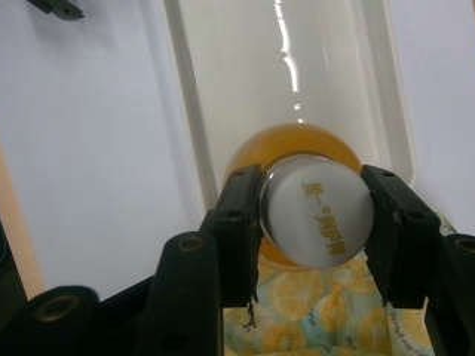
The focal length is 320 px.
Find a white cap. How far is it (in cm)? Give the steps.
Pixel: (316, 203)
Opposite edges: (263, 195), (370, 230)
Size in the image = sqrt((370 - 263)^2 + (230 - 195)^2) = 113 px
Physical size: about 3.2 cm
Distance from the camera = focal length * physical size / size in the image = 320 * 3.2 / 113 = 9.1 cm
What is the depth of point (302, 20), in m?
0.321
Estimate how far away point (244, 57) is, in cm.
30.8
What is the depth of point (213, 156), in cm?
30.3
